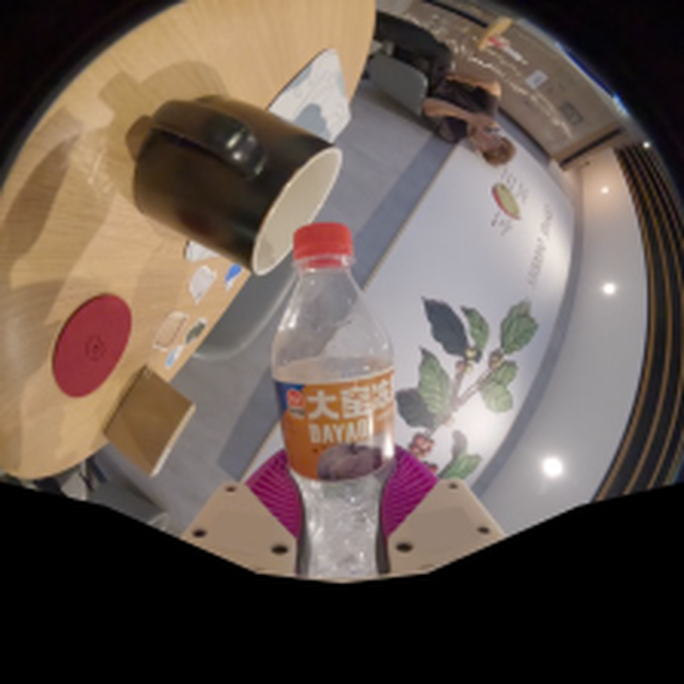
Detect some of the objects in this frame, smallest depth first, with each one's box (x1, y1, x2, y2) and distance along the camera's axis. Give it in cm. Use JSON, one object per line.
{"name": "black mug", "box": [134, 98, 342, 275], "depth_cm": 9.3}
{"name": "gray chair", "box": [192, 256, 296, 360], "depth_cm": 101.5}

